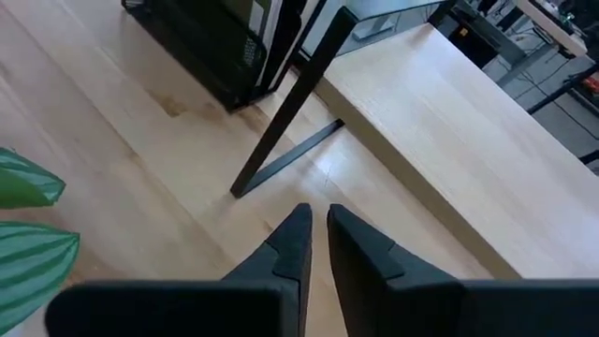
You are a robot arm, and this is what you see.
The z-distance from the camera to the spot at pixel column 451, row 30 is 219.1 cm.
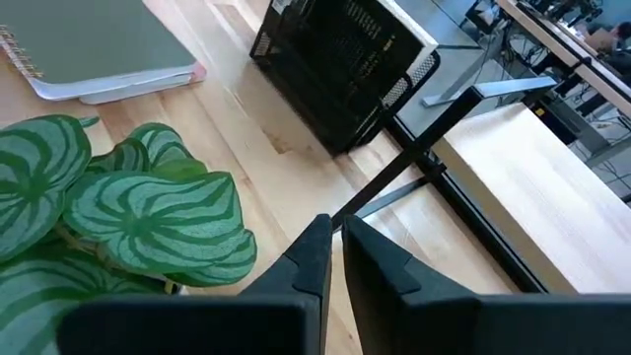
The z-distance from the camera to the spot at pixel column 576, row 136 is 203.8 cm.
